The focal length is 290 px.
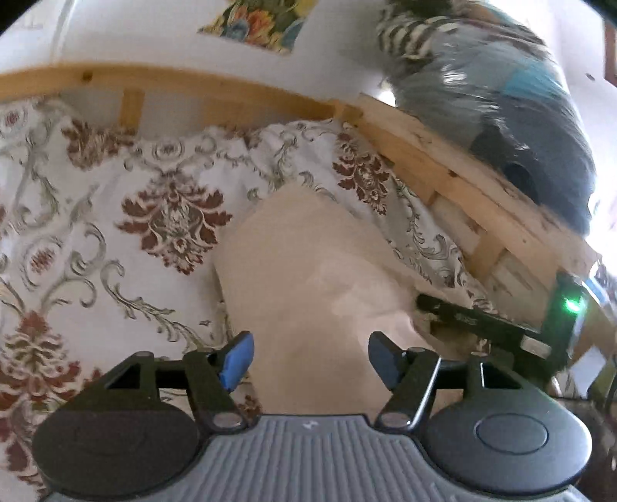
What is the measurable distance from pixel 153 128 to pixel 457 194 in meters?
0.632

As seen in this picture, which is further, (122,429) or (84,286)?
(84,286)

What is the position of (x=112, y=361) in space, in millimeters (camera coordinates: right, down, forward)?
(-182, 87, 205)

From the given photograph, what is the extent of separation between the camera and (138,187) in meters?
0.356

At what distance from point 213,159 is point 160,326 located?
32.4 cm

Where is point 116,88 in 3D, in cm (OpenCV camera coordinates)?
(-36.8, -33.7, 36.6)

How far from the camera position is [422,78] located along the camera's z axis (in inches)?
17.81

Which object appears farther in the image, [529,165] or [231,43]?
[231,43]

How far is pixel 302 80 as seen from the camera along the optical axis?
2.063 feet

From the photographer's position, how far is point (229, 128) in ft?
1.850

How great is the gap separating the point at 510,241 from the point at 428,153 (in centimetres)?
27.1

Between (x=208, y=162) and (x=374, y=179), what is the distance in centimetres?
32.9

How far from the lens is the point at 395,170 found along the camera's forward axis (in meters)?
0.612

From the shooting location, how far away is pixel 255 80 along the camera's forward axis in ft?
1.868

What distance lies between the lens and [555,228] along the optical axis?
1.251 ft

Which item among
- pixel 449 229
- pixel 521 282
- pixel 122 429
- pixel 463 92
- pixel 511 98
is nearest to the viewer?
pixel 122 429

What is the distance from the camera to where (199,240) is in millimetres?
356

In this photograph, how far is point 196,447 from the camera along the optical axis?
0.047 meters

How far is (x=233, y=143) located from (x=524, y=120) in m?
0.545

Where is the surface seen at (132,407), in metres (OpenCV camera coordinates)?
(-0.046, 0.036, 0.056)

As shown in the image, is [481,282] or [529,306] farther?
[481,282]

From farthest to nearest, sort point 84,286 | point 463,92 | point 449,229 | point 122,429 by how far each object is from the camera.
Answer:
point 449,229 → point 463,92 → point 84,286 → point 122,429

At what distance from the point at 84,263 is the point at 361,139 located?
0.584 metres
